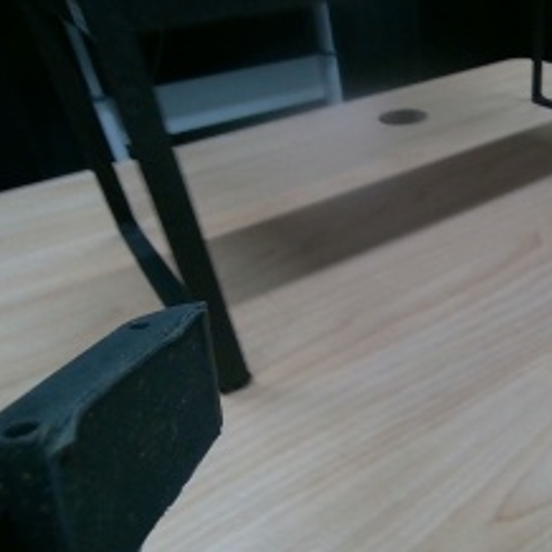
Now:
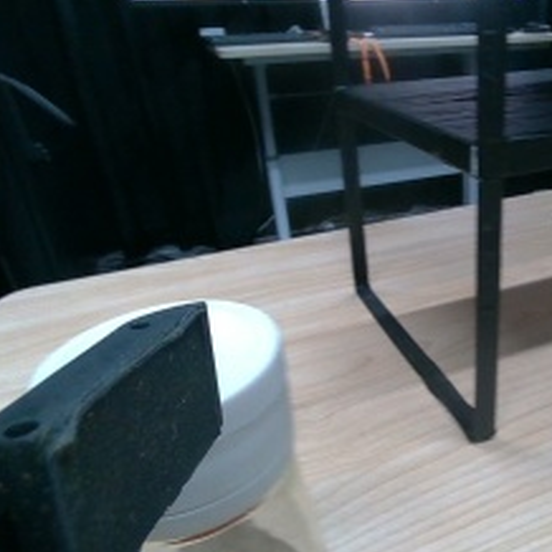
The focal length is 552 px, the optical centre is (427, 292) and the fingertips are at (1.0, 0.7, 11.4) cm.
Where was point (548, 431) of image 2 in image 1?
[319, 365]
